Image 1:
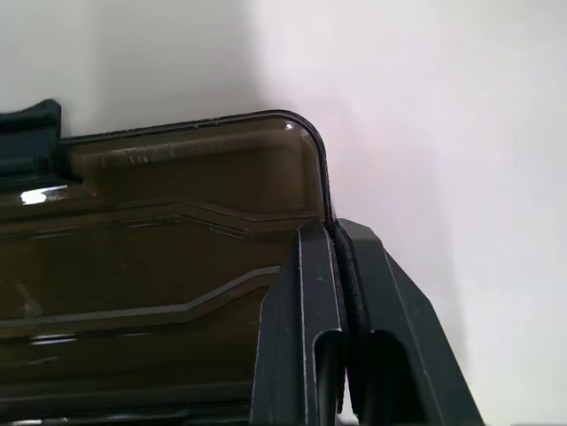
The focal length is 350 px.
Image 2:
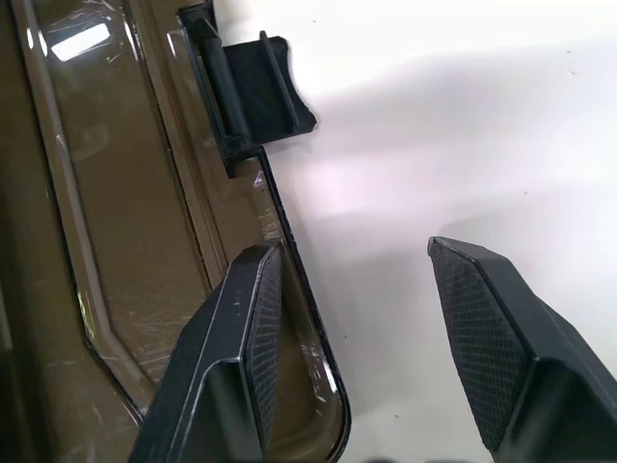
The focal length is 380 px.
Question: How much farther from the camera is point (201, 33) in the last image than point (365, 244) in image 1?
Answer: 32 millimetres

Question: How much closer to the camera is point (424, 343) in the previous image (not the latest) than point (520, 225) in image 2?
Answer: 53 millimetres

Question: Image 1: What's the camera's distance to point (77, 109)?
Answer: Approx. 117 millimetres

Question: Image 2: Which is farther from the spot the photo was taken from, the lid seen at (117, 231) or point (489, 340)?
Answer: The lid seen at (117, 231)

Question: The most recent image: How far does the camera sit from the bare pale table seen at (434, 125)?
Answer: Approx. 116 millimetres

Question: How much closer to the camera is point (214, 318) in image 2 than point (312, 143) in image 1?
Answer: 39 millimetres

